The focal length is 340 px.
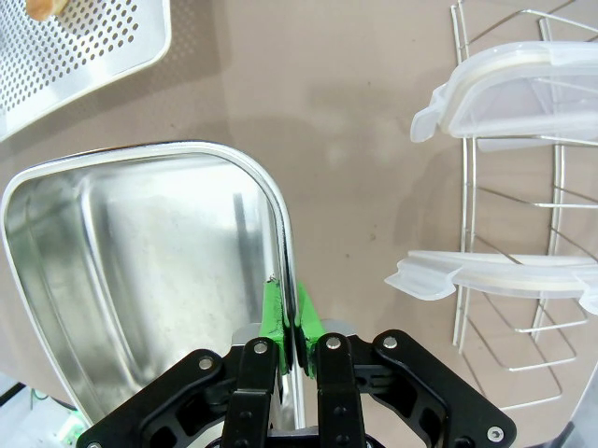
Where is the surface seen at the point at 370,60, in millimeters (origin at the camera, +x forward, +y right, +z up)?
(241, 53, 132)

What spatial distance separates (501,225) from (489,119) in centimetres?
8.6

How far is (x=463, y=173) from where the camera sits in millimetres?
244

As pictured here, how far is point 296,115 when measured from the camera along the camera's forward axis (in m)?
0.260

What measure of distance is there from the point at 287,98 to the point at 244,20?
0.085 meters

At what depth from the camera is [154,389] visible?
0.084 m

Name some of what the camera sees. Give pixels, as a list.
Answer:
- clear white-rimmed lids (505, 93)

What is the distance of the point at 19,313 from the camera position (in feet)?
1.281

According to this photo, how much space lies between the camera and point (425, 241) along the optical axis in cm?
25.9

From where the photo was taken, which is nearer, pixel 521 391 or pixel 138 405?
pixel 138 405

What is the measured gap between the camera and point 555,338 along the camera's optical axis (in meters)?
0.249

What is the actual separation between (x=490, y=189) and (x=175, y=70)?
29.1 centimetres

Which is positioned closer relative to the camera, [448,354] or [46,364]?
[448,354]

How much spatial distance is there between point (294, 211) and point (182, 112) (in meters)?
0.135

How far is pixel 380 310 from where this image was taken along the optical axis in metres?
0.276

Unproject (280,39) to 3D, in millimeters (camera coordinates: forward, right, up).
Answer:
(250, -18, 156)

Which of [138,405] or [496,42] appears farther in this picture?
[496,42]

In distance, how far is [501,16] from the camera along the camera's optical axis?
0.211m
